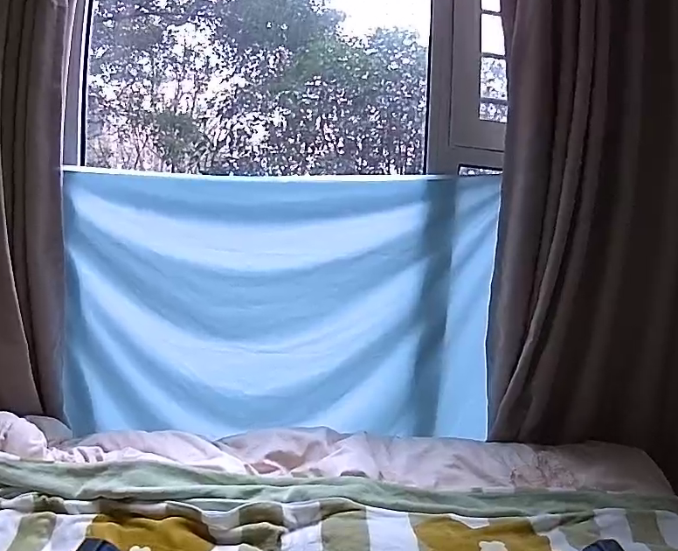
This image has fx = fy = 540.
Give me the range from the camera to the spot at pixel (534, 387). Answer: It's roughly 111.5 cm from the lens.
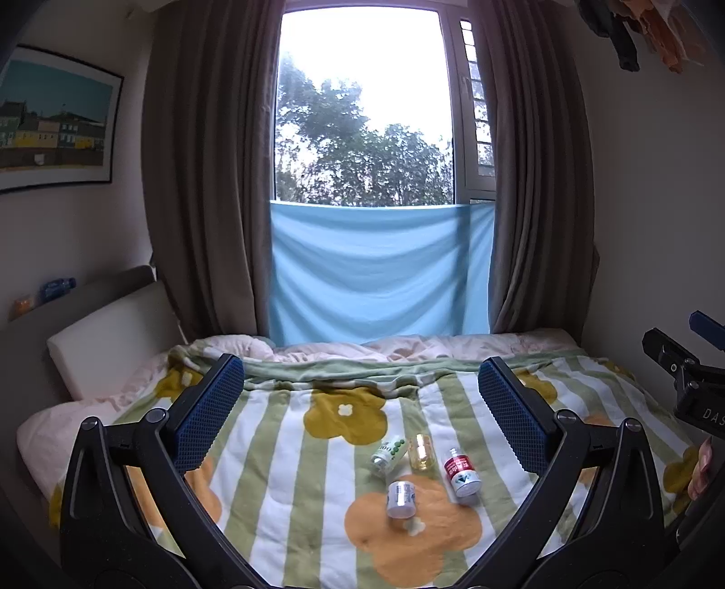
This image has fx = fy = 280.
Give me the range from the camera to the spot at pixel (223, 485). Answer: It's roughly 45.4 cm from the lens.
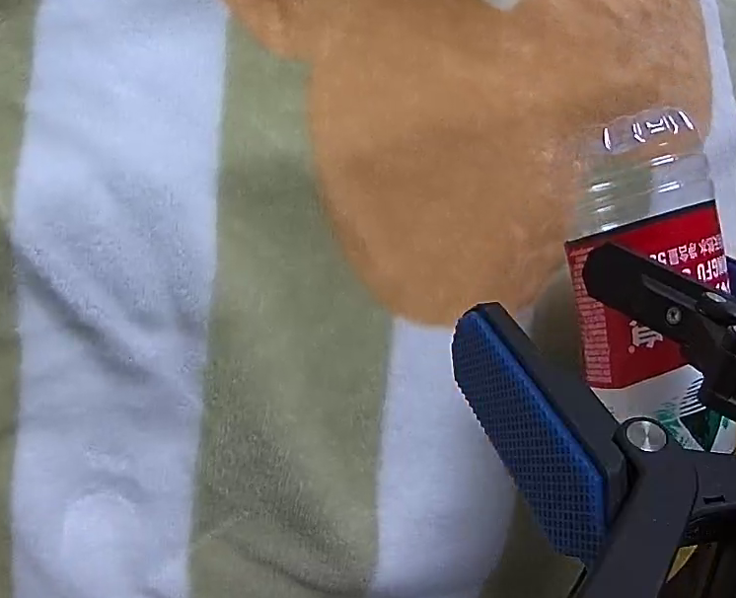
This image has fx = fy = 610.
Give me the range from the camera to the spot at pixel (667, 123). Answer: It's roughly 19.4 cm from the lens.
